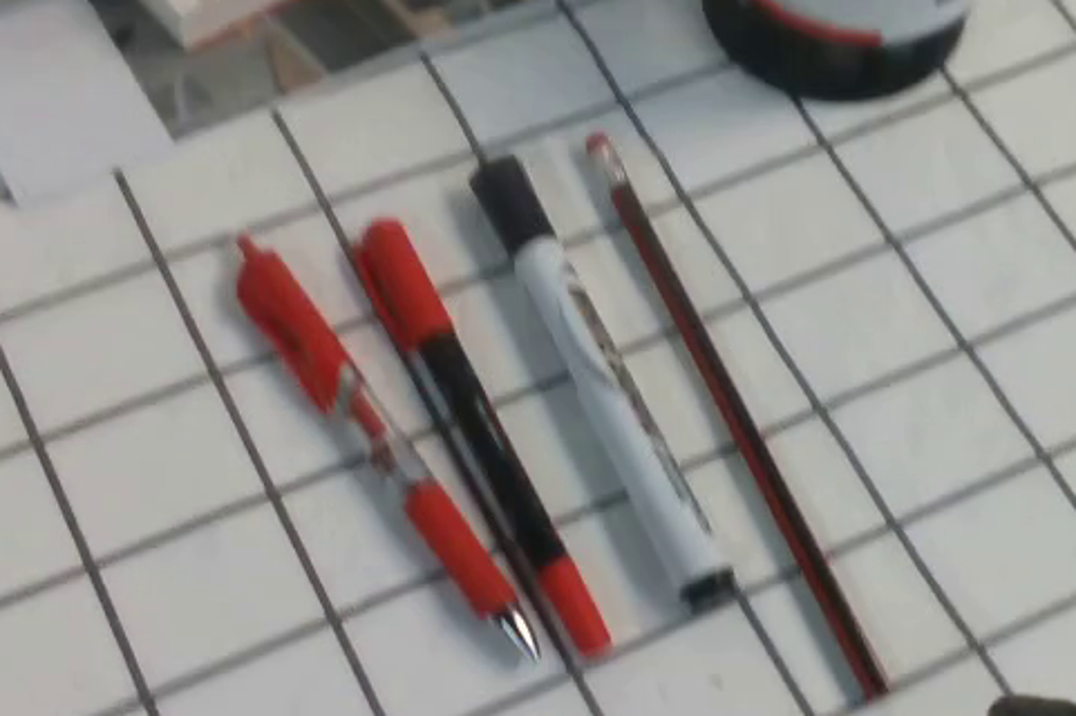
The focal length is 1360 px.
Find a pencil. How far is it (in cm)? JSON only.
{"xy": [687, 321], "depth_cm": 37.8}
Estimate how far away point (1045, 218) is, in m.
0.40
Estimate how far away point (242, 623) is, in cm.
34.2
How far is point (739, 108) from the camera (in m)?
0.41
